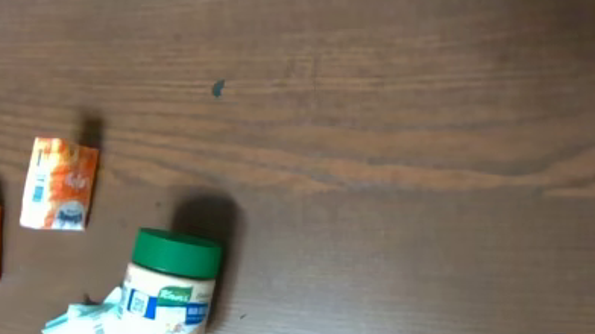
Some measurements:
Camera distance of the point at [146, 298]?
[a] 87.7 cm [b] 54.5 cm [c] 33.9 cm
[c]
how far away is the point at [205, 225] from the camera in this shot
[a] 22.0 cm [b] 40.8 cm [c] 11.9 cm
[b]
Let me know the depth of the point at [190, 231].
[a] 41.0 cm [b] 22.9 cm
[a]
Is the point at [330, 308] in excess of 30 cm from the lens?
[a] Yes [b] No
[a]
Between the point at [132, 286] and the point at [302, 125], what's closest to the camera?
[a] the point at [302, 125] [b] the point at [132, 286]
[b]
what is distance between the point at [132, 286] and the point at [190, 231]
[a] 16.2 cm [b] 7.8 cm
[b]
